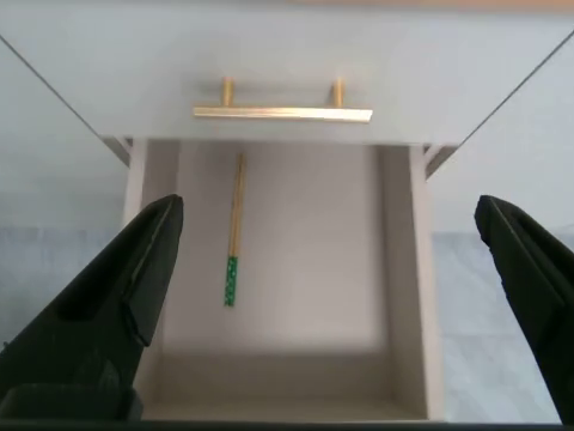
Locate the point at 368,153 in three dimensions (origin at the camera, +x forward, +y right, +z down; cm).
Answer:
(59.2, 12.5, -9.4)

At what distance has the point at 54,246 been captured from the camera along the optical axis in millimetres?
908

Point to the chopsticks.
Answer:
(234,228)

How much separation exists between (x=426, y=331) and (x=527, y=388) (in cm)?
66.0

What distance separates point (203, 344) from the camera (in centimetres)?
56.4

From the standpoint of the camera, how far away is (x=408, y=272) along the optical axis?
0.49 meters

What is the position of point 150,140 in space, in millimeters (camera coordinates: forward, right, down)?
(505, -174, -95)

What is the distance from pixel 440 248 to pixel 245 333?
544 millimetres

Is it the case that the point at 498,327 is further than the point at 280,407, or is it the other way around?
the point at 498,327

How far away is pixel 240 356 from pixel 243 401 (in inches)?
2.41

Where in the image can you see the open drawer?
[329, 281]

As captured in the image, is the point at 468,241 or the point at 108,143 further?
the point at 468,241

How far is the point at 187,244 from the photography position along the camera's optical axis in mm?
581

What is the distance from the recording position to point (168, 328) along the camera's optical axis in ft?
1.86

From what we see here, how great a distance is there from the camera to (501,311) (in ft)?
2.92

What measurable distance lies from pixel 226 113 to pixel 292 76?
6.9 centimetres

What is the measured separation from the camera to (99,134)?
0.47 meters

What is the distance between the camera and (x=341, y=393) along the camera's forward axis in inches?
21.66
